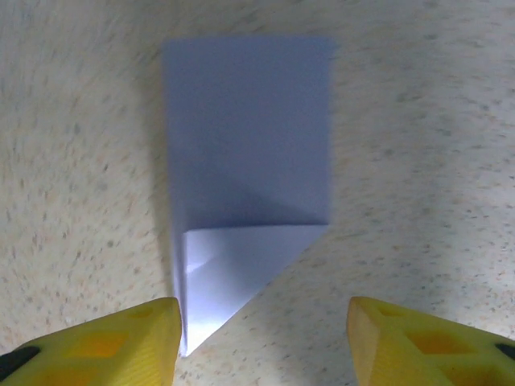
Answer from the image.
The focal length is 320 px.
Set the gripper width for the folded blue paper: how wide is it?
About 3.8 inches
